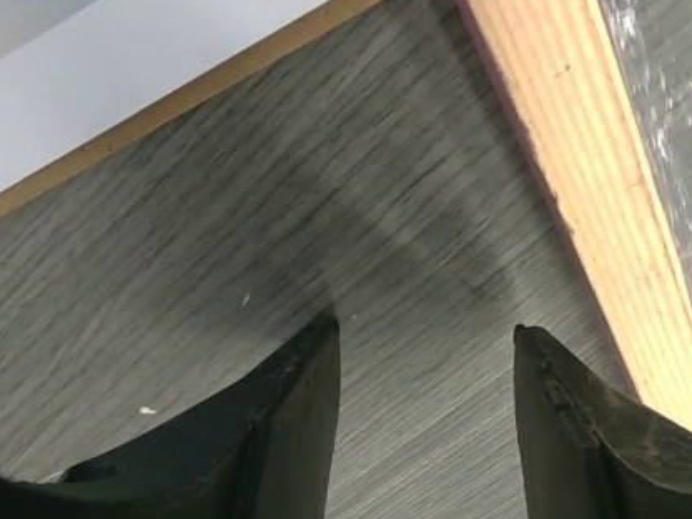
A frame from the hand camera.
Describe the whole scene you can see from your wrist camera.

Two dark gripper fingers reach in from the bottom of the view over a grey wood-grain surface. A white panel with a brown edge is at the top left, and a pale strip of wood runs down the right side. A few tiny light specks lie on the grey surface.

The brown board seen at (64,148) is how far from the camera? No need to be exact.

Roughly 115 mm.

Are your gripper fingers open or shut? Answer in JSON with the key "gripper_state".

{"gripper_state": "open"}

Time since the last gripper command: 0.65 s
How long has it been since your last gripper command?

0.65 s

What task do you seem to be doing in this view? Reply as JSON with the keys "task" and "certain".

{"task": "unclear; the gripper is over a grey wood-grain surface with nothing held between its fingers", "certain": false}

